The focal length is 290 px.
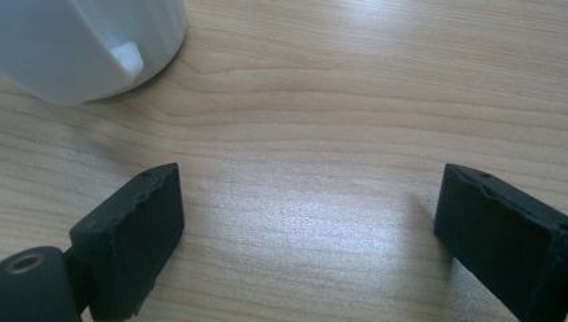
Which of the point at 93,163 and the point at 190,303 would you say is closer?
the point at 190,303

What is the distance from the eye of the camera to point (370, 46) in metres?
0.141

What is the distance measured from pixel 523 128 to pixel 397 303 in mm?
92

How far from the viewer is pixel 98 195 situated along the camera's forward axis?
10.6cm

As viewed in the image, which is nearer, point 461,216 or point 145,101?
point 461,216

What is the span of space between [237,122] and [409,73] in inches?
3.23

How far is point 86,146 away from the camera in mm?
116

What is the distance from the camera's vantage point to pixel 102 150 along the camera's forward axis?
0.115 metres

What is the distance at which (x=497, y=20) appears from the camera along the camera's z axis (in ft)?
0.493

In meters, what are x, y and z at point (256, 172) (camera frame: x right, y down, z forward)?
(-0.010, 0.004, 0.111)

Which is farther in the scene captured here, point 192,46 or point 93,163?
point 192,46

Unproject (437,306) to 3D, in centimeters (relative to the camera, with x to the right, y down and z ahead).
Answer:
(4.8, 4.5, 9.0)

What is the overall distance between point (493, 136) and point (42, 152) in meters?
0.182

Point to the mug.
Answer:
(81, 40)

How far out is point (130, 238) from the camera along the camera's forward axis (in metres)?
0.064

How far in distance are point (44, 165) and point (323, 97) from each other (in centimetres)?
11.5

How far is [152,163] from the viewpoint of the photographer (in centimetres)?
11.2

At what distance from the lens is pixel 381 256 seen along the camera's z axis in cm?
9.7
